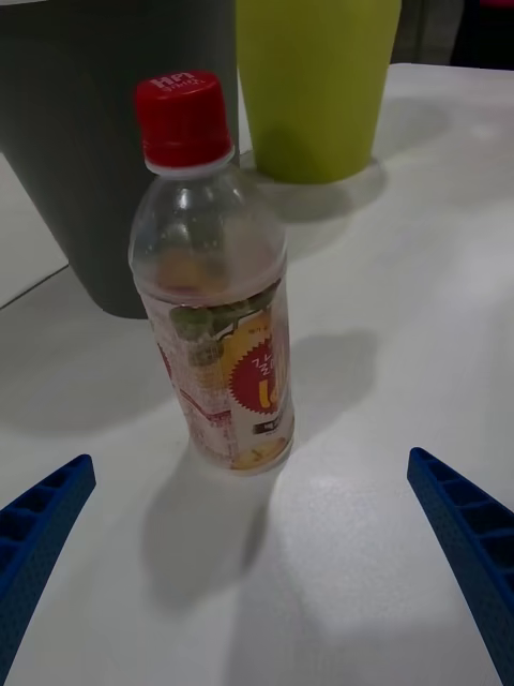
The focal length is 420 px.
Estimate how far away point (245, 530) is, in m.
0.24
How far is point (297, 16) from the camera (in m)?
0.39
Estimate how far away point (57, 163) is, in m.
0.27
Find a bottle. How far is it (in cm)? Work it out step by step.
Position in the image: (209, 268)
Opposite edges: (133, 276), (285, 269)
Span in pixels = √((285 - 133)² + (276 - 269)²) = 152 px
Physical span ≈ 6.2 cm
Depth = focal length × physical span / span in pixels = 420 × 6.2 / 152 = 17.1 cm
